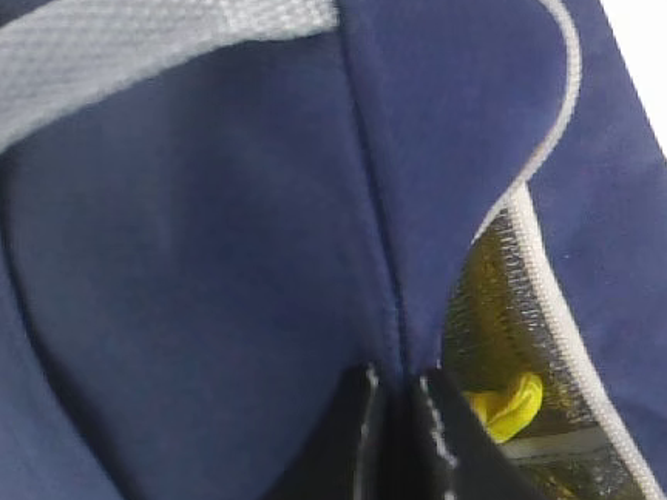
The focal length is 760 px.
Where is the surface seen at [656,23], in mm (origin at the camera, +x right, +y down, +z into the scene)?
(267, -187, 609)

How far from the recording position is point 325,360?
0.112 metres

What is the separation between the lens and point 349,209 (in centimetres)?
10.5

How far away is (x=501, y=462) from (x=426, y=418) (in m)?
0.012

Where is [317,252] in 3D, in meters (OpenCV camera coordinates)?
(-0.002, 0.000, 0.109)

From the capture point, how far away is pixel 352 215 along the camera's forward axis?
10.5 cm

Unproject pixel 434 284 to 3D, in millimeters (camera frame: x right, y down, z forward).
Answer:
(15, 5, 109)

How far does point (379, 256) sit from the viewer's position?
0.105m

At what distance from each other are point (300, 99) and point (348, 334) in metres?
0.034

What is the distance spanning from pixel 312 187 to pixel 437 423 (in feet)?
0.121

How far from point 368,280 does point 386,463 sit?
0.025 metres

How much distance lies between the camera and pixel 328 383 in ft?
0.365

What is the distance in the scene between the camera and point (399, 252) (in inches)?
4.16

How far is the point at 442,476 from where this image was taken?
85mm

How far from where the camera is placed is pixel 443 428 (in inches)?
3.76

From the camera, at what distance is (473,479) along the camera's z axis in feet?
0.276

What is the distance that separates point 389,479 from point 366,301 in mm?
24
